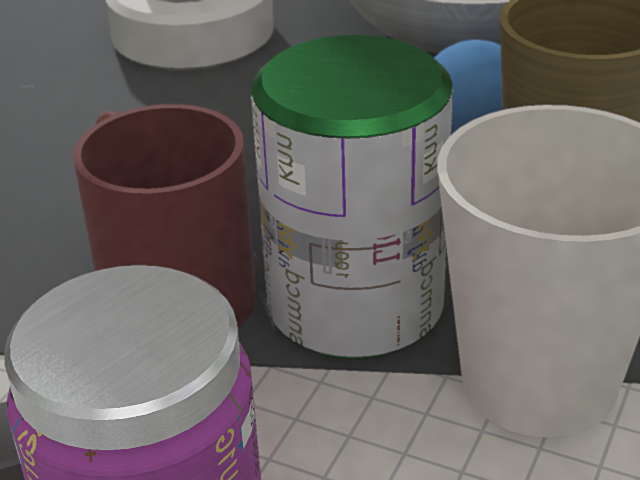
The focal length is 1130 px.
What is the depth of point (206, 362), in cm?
30.1
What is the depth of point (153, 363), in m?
0.302
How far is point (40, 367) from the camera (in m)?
0.302
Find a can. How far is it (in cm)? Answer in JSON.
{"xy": [352, 192], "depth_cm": 39.9}
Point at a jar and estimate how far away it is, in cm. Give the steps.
Pixel: (131, 381)
Edges: (7, 372), (250, 372)
Size in the image = 250 - 7 = 243 px
Real size ≈ 6.8 cm
Depth = focal length * real size / size in the image = 1130 * 6.8 / 243 = 31.6 cm
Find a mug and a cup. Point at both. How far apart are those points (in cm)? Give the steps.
Mug: at (173, 216), depth ≈ 42.0 cm
Cup: at (540, 288), depth ≈ 36.1 cm
Difference across the image ≈ 12.8 cm
Depth difference = 42.0 - 36.1 = 5.9 cm
Distance = sqrt(difference across the image^2 + depth difference^2) = sqrt(12.8^2 + 5.9^2) = 14.1 cm
